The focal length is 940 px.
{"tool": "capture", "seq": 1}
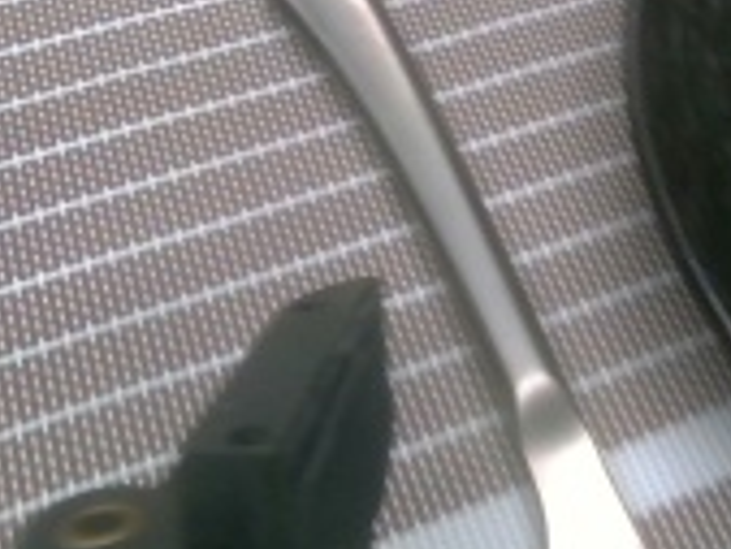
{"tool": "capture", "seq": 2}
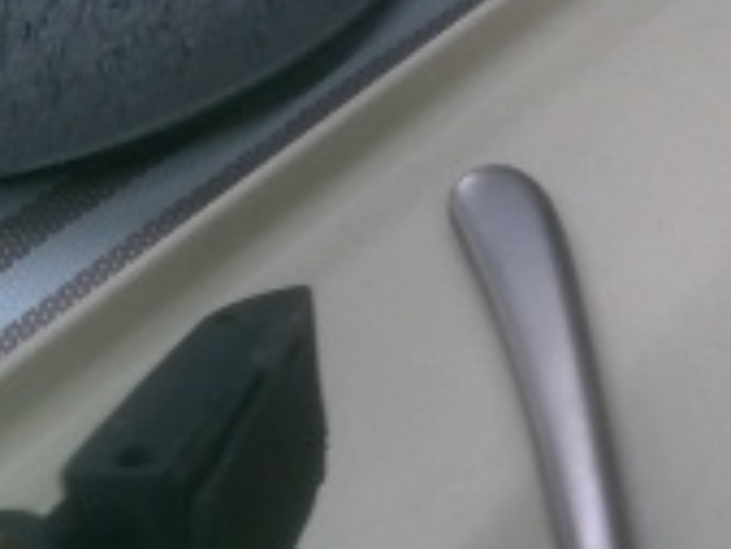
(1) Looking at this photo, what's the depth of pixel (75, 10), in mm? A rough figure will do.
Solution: 220 millimetres
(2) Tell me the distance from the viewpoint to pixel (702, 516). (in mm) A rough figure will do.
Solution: 140 millimetres
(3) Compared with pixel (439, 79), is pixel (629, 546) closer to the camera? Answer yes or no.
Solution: yes
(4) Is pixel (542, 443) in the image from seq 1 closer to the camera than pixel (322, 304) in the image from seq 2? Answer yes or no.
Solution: yes
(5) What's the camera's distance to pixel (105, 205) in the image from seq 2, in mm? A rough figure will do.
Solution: 199 millimetres
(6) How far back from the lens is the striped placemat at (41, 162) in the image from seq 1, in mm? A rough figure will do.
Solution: 182 millimetres
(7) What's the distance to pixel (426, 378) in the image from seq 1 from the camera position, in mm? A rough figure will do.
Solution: 155 millimetres
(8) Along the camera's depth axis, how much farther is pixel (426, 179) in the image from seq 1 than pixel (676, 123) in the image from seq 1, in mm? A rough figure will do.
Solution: 23 millimetres
